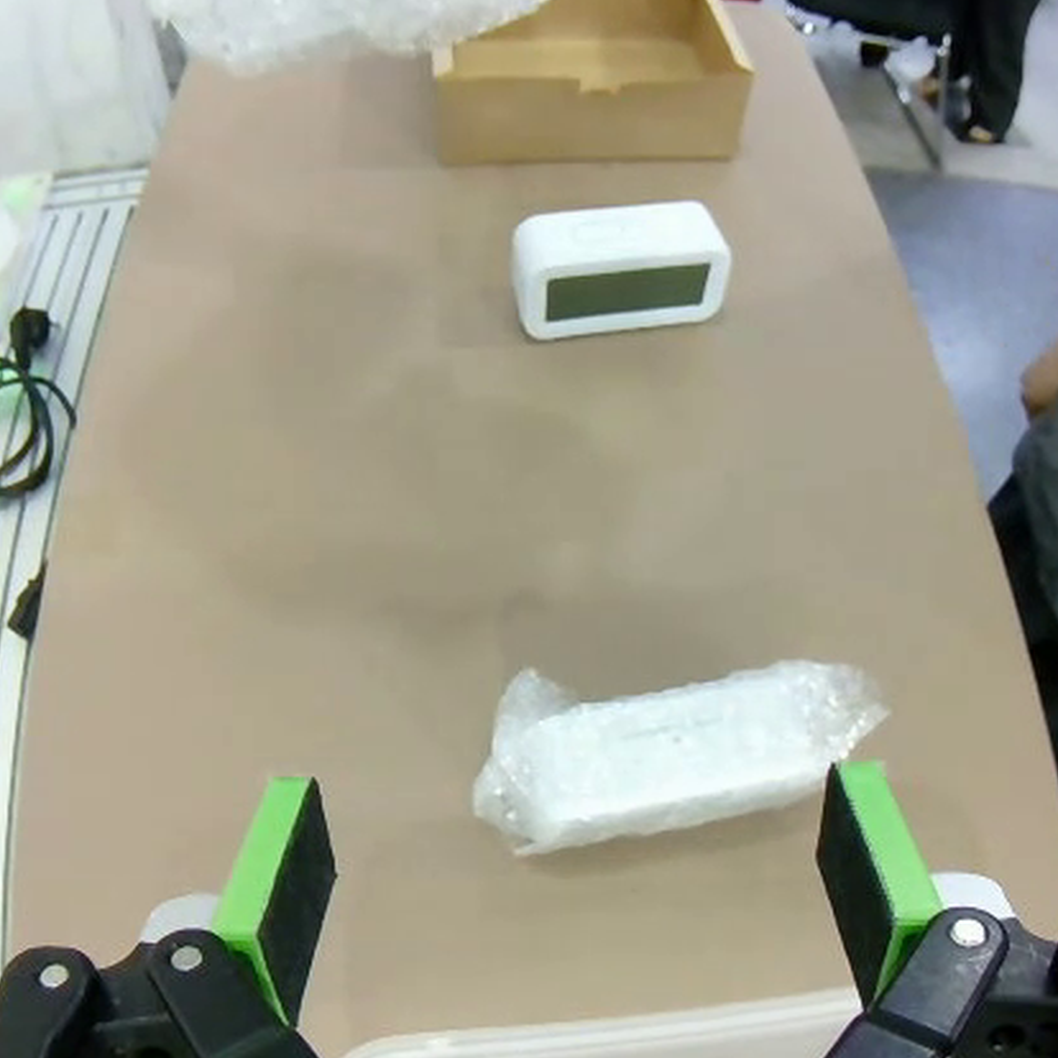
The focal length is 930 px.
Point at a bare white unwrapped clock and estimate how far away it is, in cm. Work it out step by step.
Position in the image: (622, 272)
Edges: (513, 280), (729, 258)
Span in the image = sqrt((729 - 513)**2 + (280 - 258)**2) = 217 px
Physical span ~ 14.0 cm
Distance from the camera = focal length * physical span / span in the image = 930 * 14.0 / 217 = 60.0 cm
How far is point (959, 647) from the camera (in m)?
0.523
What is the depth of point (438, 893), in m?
0.443
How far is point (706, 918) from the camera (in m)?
0.443
